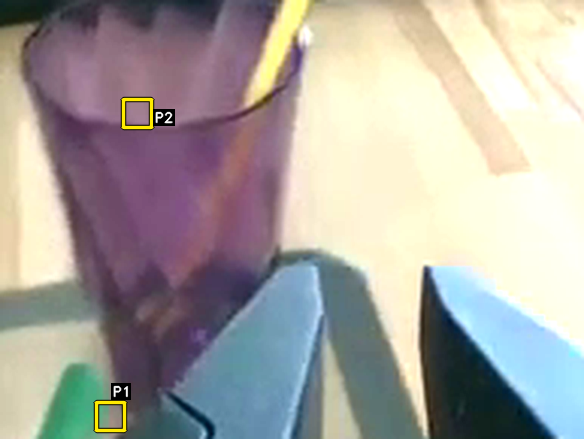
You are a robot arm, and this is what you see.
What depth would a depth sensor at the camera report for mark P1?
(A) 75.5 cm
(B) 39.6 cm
B
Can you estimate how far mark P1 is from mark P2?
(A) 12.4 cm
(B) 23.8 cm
A
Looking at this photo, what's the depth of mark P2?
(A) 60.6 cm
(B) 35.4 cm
B
